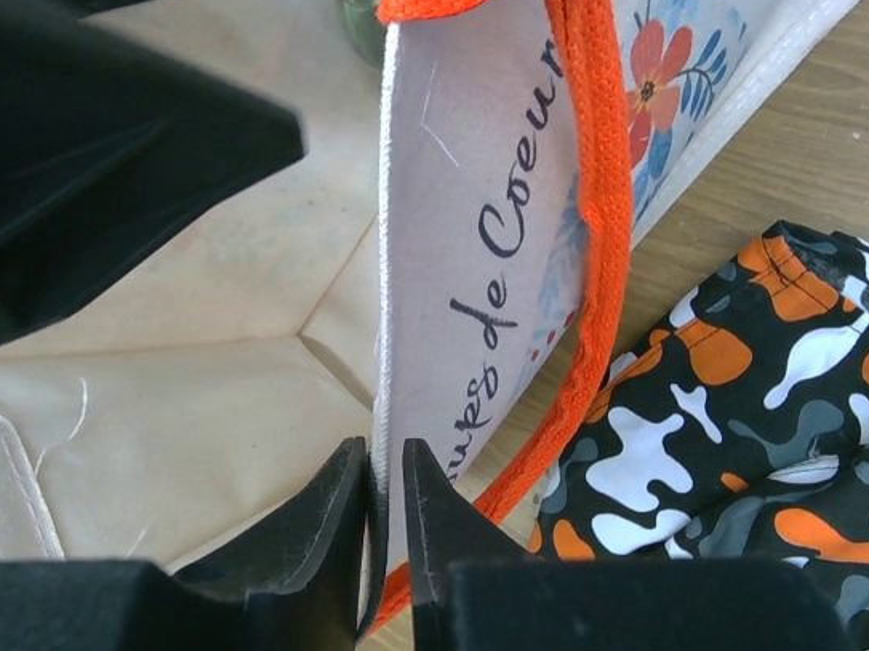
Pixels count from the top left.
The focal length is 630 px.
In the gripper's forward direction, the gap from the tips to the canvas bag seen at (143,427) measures 7.0 centimetres.
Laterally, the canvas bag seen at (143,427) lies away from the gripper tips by 10.5 centimetres left.
